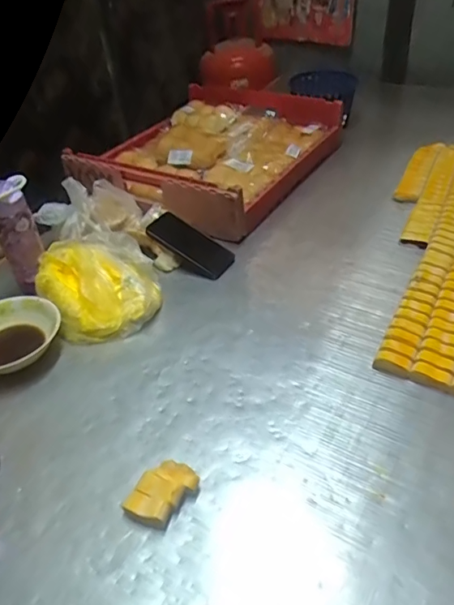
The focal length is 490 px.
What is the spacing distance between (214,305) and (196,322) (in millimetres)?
50

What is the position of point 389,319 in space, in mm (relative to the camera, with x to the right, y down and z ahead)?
(260, 28, 778)

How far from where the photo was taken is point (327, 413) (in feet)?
2.17

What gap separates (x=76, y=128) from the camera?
1543mm

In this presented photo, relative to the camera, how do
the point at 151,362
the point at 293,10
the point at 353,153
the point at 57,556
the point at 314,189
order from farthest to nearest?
1. the point at 293,10
2. the point at 353,153
3. the point at 314,189
4. the point at 151,362
5. the point at 57,556

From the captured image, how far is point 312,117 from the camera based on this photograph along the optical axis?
1253 mm

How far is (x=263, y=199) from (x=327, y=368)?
447 millimetres

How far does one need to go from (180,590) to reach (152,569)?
1.52 inches

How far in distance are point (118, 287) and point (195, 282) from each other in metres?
0.15

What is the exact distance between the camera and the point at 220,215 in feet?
3.14

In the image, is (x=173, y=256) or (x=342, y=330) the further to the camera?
(x=173, y=256)

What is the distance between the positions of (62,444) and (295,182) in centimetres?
72.5

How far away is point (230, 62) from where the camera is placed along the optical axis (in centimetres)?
162.9

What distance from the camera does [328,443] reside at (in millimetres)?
628

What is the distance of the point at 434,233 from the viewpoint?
91.1 centimetres

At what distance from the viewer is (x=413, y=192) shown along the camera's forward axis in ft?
3.41

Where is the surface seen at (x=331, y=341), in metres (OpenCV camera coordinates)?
(0.162, 0.061, 0.757)

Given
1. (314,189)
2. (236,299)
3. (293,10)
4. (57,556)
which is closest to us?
(57,556)

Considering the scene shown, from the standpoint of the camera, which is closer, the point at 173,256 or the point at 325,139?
the point at 173,256

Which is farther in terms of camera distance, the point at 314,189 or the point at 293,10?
the point at 293,10

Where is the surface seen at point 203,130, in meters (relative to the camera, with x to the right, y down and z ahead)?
(-0.059, -0.438, 1.238)

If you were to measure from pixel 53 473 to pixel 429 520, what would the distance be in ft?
1.50

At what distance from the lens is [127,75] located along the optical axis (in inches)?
62.21
